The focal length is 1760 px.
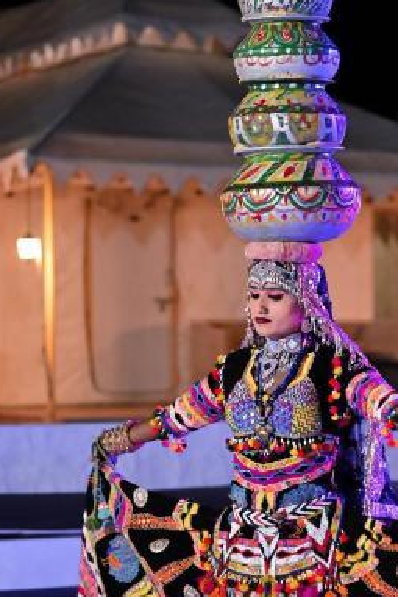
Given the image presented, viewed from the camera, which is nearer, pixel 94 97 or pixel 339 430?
pixel 339 430

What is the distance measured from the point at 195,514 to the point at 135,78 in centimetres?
1018

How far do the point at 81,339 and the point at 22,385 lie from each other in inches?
25.7

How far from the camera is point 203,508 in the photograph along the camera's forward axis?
4.80 m

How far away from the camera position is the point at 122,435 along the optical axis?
4.88 meters

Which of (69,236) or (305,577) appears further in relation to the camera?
(69,236)

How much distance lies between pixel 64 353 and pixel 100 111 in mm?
2417

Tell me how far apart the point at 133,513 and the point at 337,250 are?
10997mm

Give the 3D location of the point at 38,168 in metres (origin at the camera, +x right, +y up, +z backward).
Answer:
(-1.20, 0.97, -13.17)

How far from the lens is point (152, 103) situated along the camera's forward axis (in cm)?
1412

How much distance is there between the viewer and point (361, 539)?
179 inches

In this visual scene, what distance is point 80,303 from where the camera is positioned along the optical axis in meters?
15.1

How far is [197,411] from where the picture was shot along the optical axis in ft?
15.5

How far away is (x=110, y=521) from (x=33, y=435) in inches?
211

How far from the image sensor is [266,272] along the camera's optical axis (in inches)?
183

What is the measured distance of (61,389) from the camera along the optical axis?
15046 mm

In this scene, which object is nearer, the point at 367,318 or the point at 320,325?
the point at 320,325

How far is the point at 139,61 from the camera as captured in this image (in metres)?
15.0

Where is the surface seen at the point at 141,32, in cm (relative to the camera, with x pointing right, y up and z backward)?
(-50, 229, -1515)

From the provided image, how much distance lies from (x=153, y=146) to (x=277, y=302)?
8.66 meters

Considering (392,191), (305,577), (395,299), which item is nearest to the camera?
(305,577)

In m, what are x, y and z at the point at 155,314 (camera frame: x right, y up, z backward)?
(-0.38, -0.14, -15.38)

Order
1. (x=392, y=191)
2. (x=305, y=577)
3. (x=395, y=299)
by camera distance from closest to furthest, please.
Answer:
(x=305, y=577) < (x=392, y=191) < (x=395, y=299)
